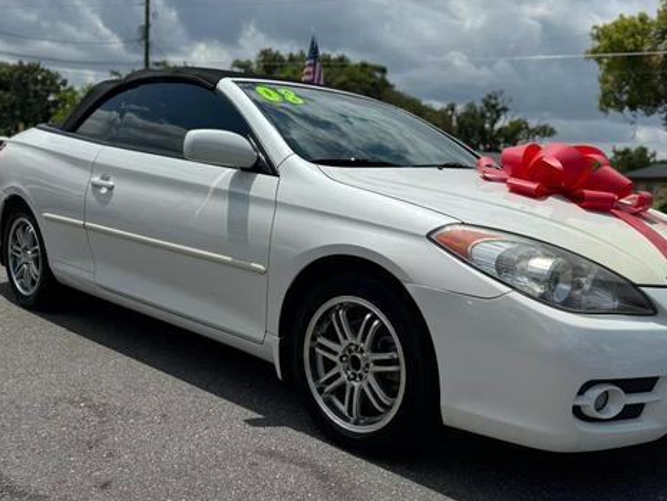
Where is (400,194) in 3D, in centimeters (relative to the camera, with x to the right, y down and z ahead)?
(26, -22, 297)

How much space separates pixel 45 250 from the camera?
184 inches

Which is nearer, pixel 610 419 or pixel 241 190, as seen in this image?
pixel 610 419

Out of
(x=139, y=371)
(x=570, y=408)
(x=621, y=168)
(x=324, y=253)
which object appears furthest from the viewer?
(x=621, y=168)

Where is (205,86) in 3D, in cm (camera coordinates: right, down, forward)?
(-64, -82, 390)

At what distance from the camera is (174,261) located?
12.0ft

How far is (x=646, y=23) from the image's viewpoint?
37.6 m

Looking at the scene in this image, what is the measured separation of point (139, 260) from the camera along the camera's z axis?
12.7 ft

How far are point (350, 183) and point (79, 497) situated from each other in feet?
4.98

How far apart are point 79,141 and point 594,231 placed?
3.05 meters

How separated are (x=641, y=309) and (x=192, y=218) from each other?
200 cm

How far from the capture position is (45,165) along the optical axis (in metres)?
4.65

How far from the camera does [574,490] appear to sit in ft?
8.92

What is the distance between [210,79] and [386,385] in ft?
6.25

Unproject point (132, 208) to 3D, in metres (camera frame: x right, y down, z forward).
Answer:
(-1.01, -0.21, 3.91)

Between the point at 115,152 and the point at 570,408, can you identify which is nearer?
the point at 570,408

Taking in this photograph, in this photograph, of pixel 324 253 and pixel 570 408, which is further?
pixel 324 253

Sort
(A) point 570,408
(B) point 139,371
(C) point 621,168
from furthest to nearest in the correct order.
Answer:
(C) point 621,168
(B) point 139,371
(A) point 570,408

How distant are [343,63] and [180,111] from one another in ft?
217

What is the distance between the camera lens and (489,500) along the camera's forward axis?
2613mm

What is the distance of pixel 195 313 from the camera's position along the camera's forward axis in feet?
11.8

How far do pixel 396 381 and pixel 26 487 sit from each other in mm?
1327

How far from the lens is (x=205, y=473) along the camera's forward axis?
2.75 m
